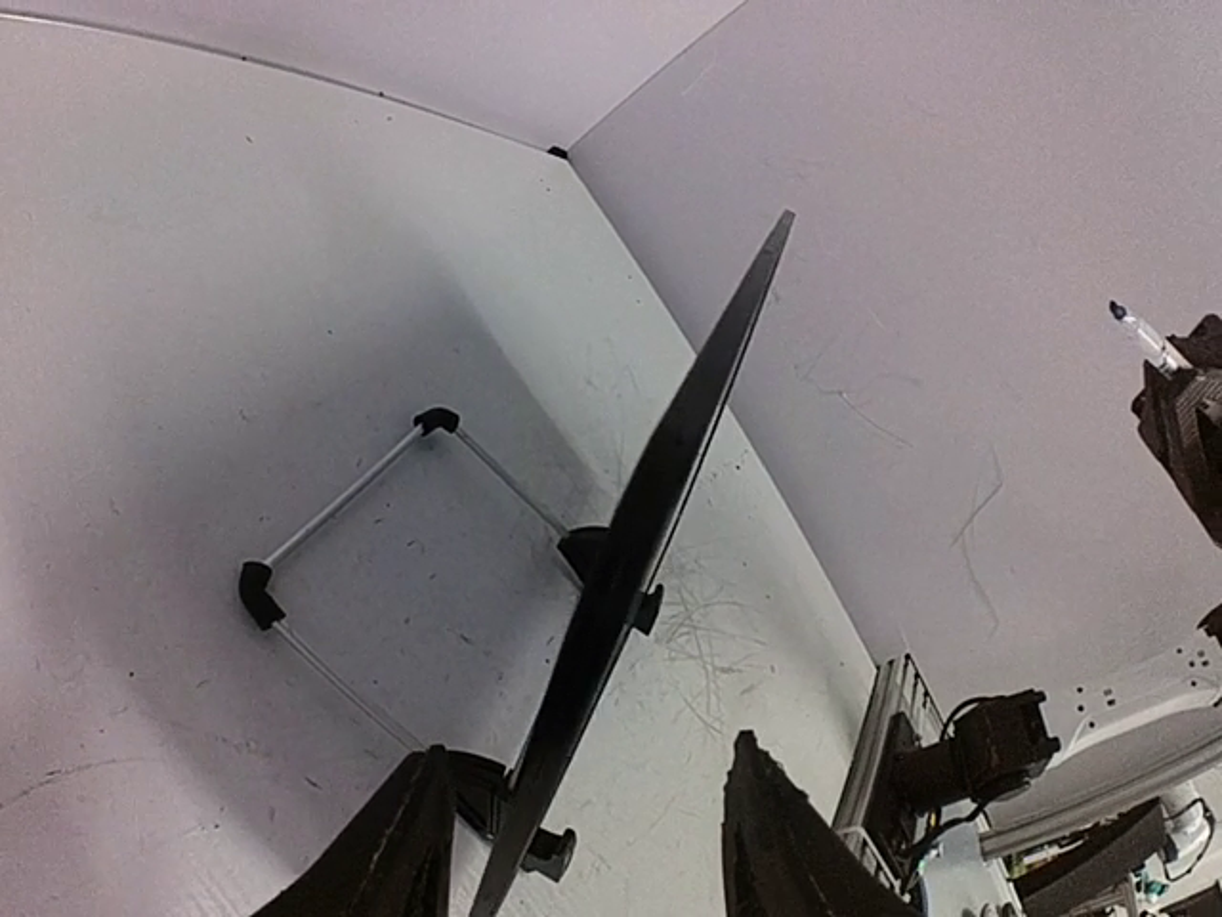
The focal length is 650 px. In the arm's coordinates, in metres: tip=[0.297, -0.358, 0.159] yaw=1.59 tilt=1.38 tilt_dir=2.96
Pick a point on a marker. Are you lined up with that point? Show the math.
Marker: at (1159, 352)
Where the gripper would land if it went straight down: (256, 851)
Error right in the image ≈ 0.118 m
Error up in the image ≈ 0.105 m
Image right, in the arm's axes = (cos(yaw), sin(yaw)) = (cos(1.59), sin(1.59)) = (-0.019, 1.000)
Image up, in the arm's axes = (-sin(yaw), cos(yaw)) = (-1.000, -0.019)
Move = error right · image right + error up · image up = 0.118 · (-0.019, 1.000) + 0.105 · (-1.000, -0.019) = (-0.107, 0.116) m
New position = tip + move = (0.297, -0.358) + (-0.107, 0.116) = (0.190, -0.242) m
Length of the move = √((-0.107)² + 0.116²) = 0.158 m
Lined up (within 0.02 m)? 0.158 ≥ 0.02, so no
